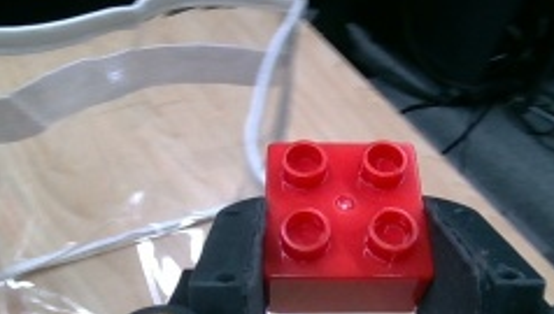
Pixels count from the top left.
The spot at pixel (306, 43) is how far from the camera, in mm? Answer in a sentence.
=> Measured from the camera, the spot at pixel (306, 43) is 635 millimetres away.
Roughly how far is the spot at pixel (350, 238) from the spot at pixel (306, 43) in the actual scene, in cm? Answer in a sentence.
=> The spot at pixel (350, 238) and the spot at pixel (306, 43) are 56.3 centimetres apart.
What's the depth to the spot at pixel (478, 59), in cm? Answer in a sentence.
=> Relative to the camera, the spot at pixel (478, 59) sits at a depth of 162.7 centimetres.
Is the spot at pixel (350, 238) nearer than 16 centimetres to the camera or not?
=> yes
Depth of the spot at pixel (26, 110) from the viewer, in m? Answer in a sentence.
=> The camera is separated from the spot at pixel (26, 110) by 0.234 metres.
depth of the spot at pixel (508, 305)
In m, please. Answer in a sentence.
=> In this image, the depth of the spot at pixel (508, 305) is roughly 0.068 metres.
